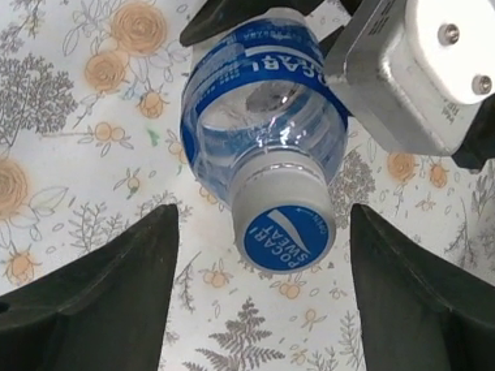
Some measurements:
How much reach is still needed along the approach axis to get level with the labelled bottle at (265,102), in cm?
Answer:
4.0 centimeters
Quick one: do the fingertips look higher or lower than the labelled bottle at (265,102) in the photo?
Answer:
lower
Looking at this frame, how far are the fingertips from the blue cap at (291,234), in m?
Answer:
0.011 meters
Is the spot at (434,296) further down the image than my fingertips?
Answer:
yes
